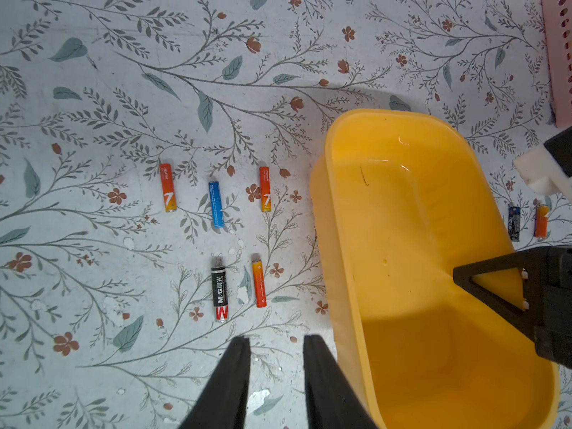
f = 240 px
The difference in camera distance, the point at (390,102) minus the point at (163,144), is 0.05 metres.
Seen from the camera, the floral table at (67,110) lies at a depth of 0.22 metres.
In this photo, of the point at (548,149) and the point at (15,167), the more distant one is the point at (15,167).
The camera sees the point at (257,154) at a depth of 0.25 metres.
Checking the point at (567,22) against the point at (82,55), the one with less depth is the point at (82,55).
